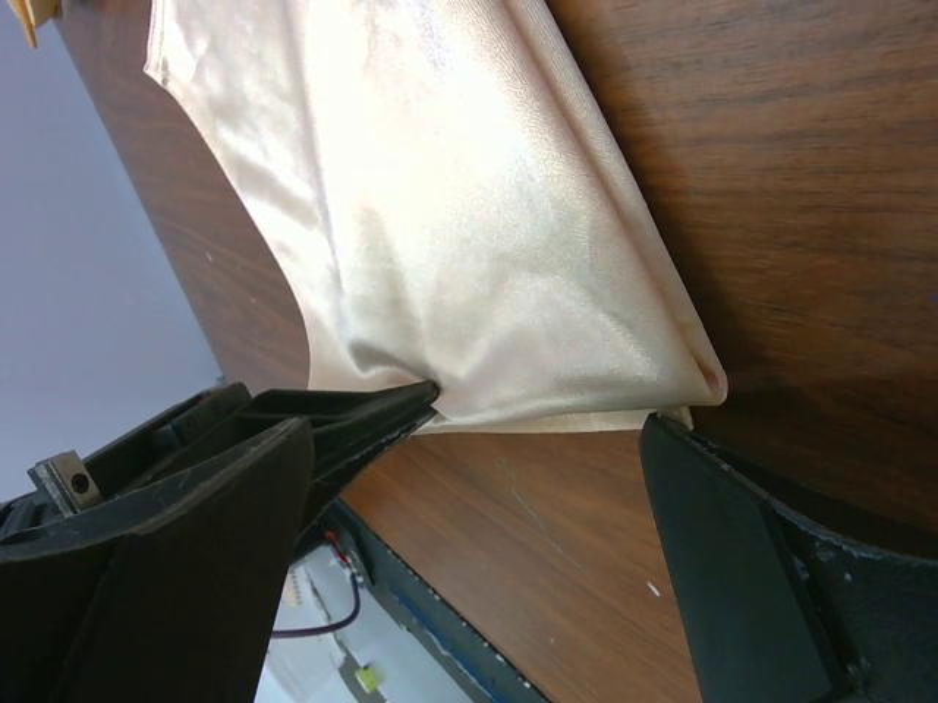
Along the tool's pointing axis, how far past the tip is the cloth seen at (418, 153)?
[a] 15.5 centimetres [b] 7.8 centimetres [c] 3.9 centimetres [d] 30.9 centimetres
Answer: [b]
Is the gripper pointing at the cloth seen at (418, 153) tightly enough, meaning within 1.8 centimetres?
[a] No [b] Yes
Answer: [a]
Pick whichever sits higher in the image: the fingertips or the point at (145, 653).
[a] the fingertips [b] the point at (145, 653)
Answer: [a]
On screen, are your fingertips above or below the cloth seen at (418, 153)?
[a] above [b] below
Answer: [b]
